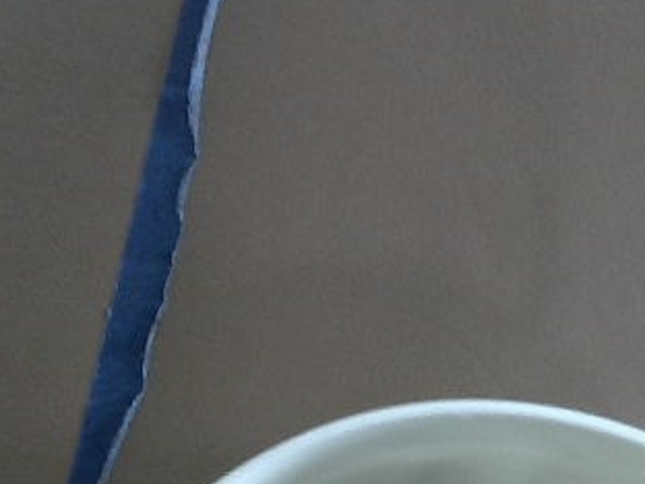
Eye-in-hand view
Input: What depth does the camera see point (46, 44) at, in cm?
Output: That's 19.1 centimeters.
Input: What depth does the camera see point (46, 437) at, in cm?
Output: That's 18.1 centimeters.
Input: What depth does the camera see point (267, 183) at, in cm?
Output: That's 18.3 centimeters.
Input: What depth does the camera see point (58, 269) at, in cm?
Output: That's 18.5 centimeters.
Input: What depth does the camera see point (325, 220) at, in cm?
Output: That's 18.1 centimeters.
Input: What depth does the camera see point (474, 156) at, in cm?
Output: That's 18.0 centimeters.
